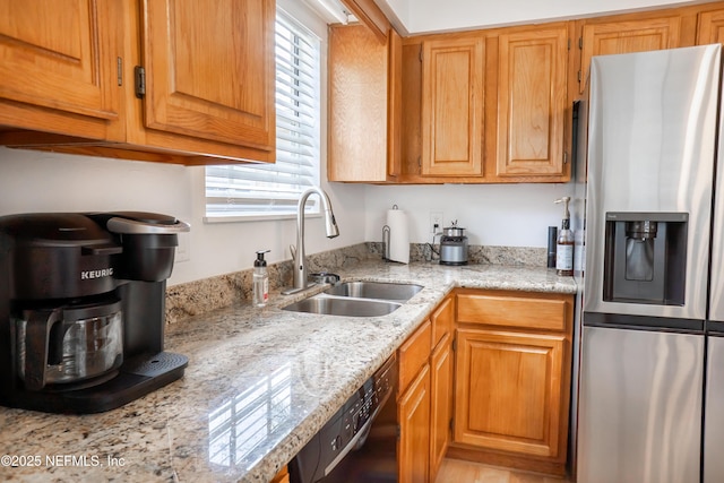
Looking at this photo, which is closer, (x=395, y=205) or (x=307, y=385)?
(x=307, y=385)

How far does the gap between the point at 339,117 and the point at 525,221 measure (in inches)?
48.2

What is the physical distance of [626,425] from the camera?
1.92m

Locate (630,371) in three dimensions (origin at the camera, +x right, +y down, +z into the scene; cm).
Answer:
(107, 52, 190)

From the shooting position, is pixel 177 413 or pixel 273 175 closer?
pixel 177 413

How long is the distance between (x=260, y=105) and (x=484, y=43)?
1669 millimetres

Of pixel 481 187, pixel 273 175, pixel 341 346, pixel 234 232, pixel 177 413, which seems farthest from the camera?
pixel 481 187

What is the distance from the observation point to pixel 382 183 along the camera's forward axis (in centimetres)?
283

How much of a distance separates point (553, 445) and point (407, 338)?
122cm

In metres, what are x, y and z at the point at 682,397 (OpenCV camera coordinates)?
(1.25, 0.61, 1.84)

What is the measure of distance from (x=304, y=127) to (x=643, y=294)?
1665 millimetres

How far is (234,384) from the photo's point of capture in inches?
37.3

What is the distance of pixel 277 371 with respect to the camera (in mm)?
1026

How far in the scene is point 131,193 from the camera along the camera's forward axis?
1.27m

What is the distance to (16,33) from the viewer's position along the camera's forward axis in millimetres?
657

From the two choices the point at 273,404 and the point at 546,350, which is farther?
the point at 546,350

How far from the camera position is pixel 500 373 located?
227 centimetres

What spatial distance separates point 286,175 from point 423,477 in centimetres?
138

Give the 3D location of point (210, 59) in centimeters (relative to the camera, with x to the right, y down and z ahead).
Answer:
(-34, -40, 105)

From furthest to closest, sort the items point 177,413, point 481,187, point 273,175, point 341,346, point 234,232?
point 481,187 > point 273,175 > point 234,232 > point 341,346 > point 177,413

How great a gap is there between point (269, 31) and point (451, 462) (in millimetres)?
2127

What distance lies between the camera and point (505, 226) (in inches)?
111

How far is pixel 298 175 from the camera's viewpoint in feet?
7.43
